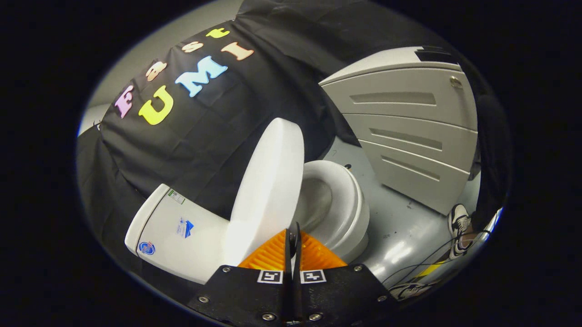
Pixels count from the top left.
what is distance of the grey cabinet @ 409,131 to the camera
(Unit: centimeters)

approx. 22.5 cm

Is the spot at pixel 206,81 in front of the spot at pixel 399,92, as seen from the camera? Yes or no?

no

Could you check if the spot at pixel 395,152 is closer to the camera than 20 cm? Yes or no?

no

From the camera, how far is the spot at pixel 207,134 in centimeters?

approx. 83.2 cm

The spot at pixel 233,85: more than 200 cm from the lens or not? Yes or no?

no

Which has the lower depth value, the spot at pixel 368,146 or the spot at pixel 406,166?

the spot at pixel 406,166

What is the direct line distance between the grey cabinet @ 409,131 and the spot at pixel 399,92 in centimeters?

approx. 9.8 cm

